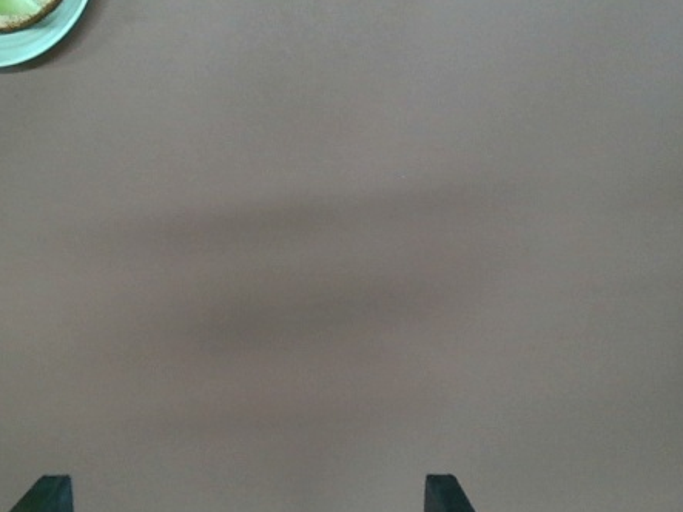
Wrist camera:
Query: Depth of the surface at (28,145) from the viewer in metres?
Result: Approximately 0.494 meters.
Query: Can you tell me whether the surface at (355,407) or the surface at (165,138) is closer to the camera?
Result: The surface at (165,138).
Query: Compute the depth of the surface at (156,179) in camera coordinates. Report lengths in metres.
Result: Approximately 0.511 meters.
Query: How far from the camera would you say the surface at (674,48) is in metres?
Result: Approximately 0.513 meters.
